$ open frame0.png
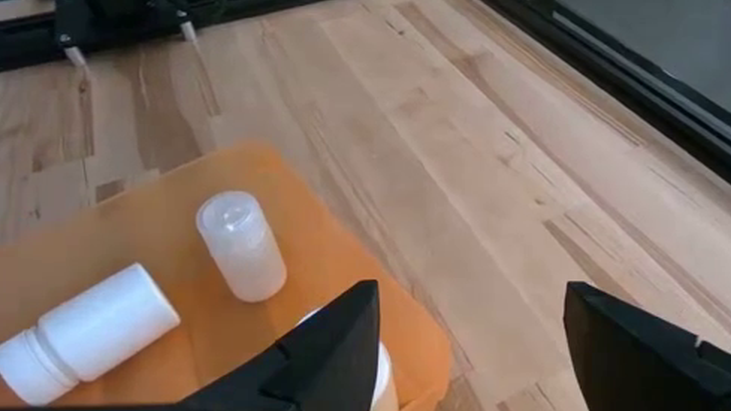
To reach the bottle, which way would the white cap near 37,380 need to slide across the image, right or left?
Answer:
right
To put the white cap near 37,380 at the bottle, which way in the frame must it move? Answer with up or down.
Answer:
up
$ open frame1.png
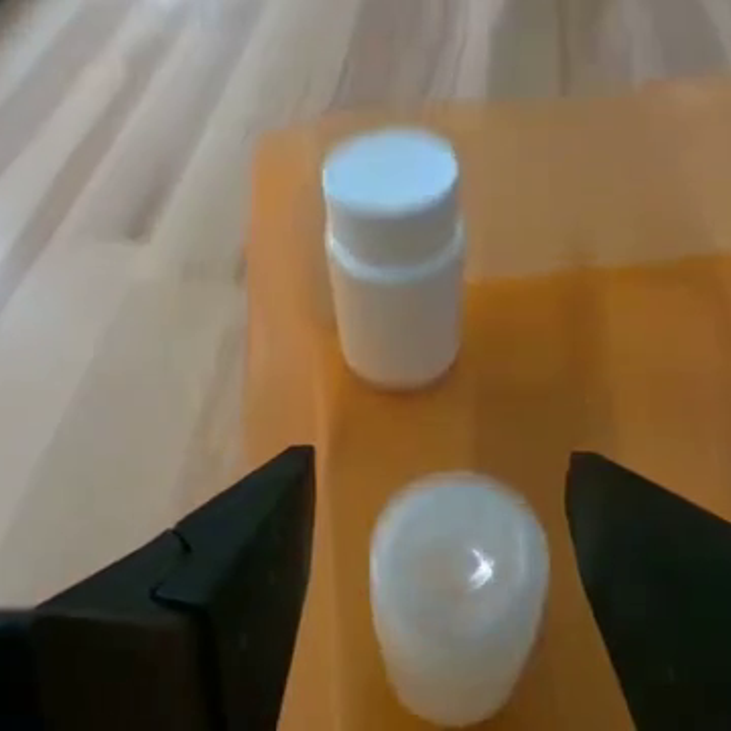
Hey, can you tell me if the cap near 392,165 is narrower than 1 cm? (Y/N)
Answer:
N
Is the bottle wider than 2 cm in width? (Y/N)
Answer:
Y
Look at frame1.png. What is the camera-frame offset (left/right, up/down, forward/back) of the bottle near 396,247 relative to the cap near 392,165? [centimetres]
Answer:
0.1 cm right, 2.2 cm down, 0.3 cm back
